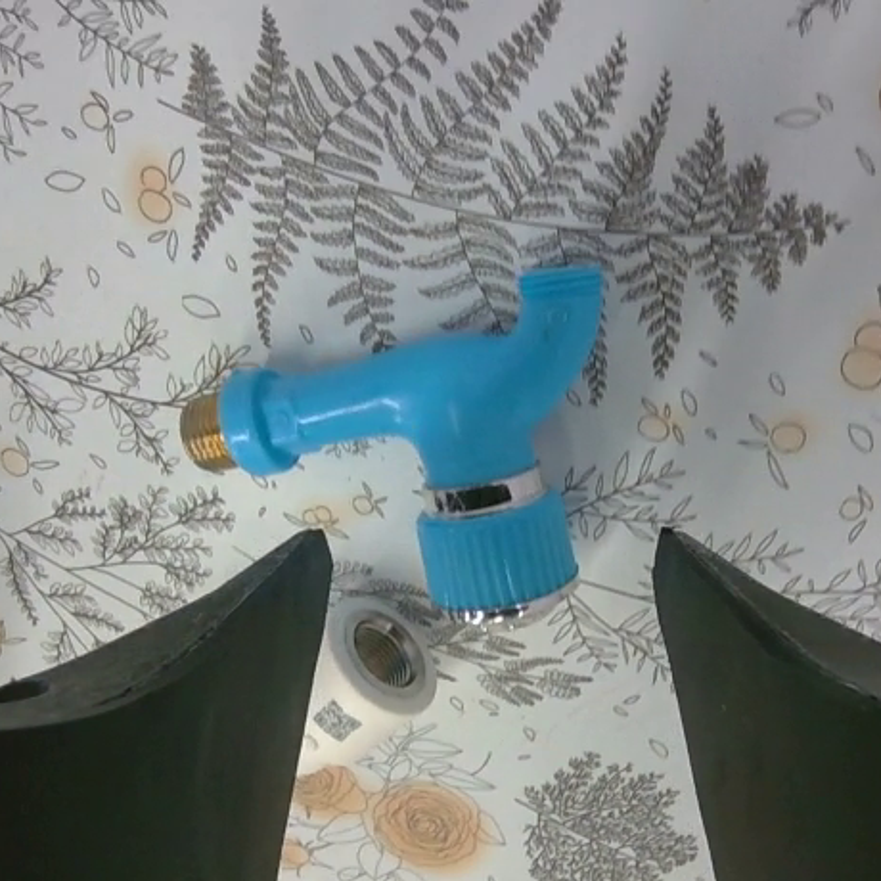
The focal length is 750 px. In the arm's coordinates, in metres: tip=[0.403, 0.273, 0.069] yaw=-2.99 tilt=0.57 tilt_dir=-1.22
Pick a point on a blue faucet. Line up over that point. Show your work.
Blue faucet: pixel (447, 431)
Spot straight below the gripper: (503, 504)
Gap right in the image ≈ -0.014 m
Gap up in the image ≈ 0.015 m
Image right, in the arm's axes = (cos(yaw), sin(yaw)) = (cos(-2.99), sin(-2.99)) = (-0.989, -0.151)
Image up, in the arm's axes = (-sin(yaw), cos(yaw)) = (0.151, -0.989)
Move = gap right × image right + gap up × image up = -0.014 × (-0.989, -0.151) + 0.015 × (0.151, -0.989) = (0.016, -0.013) m
Target = tip + move = (0.403, 0.273) + (0.016, -0.013) = (0.419, 0.260) m
Length of the move = √(0.016² + (-0.013)²) = 0.021 m
Lined up already (within 0.02 m)? 0.021 ≥ 0.02, so no
